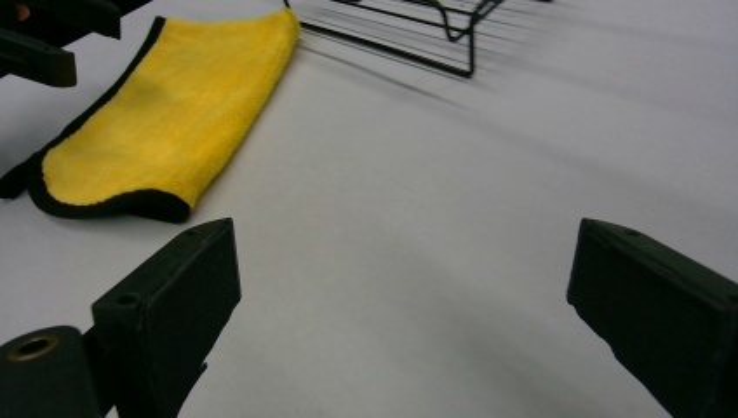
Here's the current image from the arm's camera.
Query: Find the distance between pixel (456,380) and the camera. Measure in cm. No need to be exact. Don't use digits.
Result: fourteen centimetres
Query: the depth at pixel (394,46)? Measure in cm. No need to be exact. Don't use digits.
Result: twenty-nine centimetres
Query: Pixel (547,249) or pixel (670,380): which one is nearer the camera?
Result: pixel (670,380)
